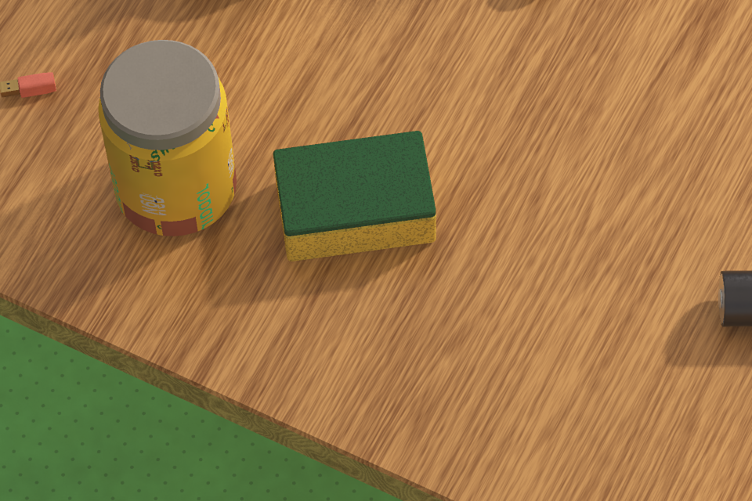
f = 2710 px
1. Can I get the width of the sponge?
~0.09m
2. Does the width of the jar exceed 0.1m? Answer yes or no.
no
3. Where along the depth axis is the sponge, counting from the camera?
~1.61m
